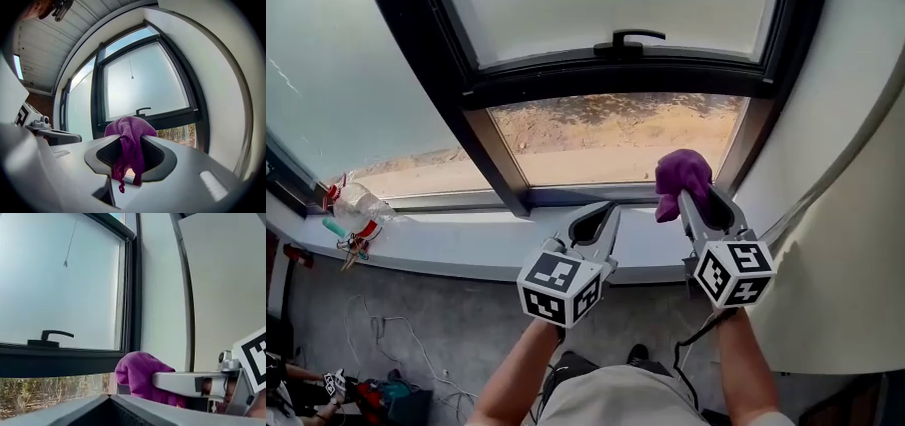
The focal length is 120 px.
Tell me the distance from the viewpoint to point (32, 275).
roughly 38.6 cm
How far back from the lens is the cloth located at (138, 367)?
roughly 18.9 cm
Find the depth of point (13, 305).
roughly 32.5 cm
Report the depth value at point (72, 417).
roughly 5.7 cm
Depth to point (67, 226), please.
roughly 51.6 cm
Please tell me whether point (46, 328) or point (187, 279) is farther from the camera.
point (187, 279)
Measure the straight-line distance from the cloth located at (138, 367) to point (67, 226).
roughly 73.3 cm
